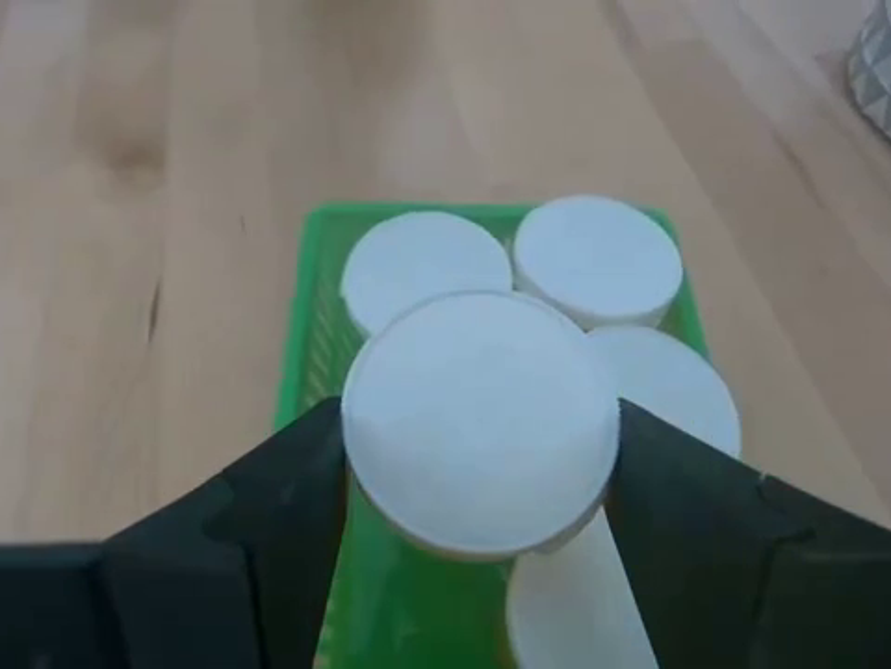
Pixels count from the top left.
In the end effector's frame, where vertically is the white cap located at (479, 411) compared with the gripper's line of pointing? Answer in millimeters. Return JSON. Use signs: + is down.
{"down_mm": -9}
